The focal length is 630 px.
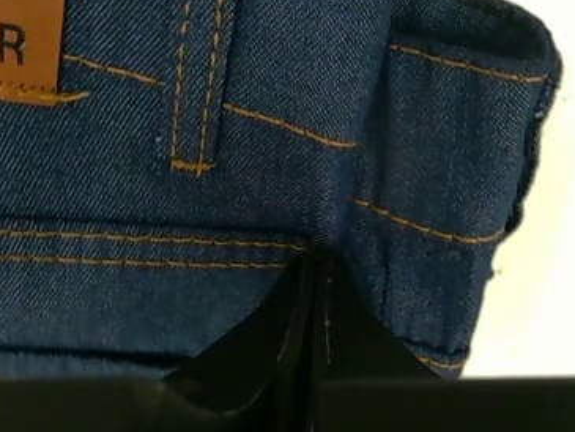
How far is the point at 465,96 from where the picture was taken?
126mm

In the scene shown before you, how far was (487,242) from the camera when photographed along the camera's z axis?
13.5cm

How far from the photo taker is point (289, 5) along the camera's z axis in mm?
124

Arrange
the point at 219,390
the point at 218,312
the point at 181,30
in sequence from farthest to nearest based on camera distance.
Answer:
the point at 218,312 → the point at 181,30 → the point at 219,390

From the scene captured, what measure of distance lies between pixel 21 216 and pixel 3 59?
0.034 meters

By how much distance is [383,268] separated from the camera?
0.147 meters

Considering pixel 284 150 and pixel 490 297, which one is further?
pixel 490 297

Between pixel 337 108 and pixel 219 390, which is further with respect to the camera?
pixel 337 108

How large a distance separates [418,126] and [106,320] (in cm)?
8.5

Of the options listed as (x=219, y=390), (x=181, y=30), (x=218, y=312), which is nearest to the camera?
(x=219, y=390)

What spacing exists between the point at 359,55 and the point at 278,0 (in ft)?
0.065

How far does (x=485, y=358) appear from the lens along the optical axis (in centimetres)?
17.5

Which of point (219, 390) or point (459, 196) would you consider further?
point (459, 196)

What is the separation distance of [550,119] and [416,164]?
34 millimetres

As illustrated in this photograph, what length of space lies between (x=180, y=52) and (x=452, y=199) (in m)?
0.065

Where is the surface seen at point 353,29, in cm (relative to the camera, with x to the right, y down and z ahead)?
(1.4, -3.8, 12.5)

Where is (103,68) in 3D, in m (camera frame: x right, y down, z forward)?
(-0.038, -0.030, 0.131)

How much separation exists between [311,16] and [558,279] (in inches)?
3.74

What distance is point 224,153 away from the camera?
13.8 cm

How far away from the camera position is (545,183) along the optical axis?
5.74 inches

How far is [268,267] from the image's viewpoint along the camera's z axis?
0.146m

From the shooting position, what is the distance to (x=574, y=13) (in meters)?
0.126

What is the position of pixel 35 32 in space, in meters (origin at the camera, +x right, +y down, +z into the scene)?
(-0.050, -0.037, 0.127)
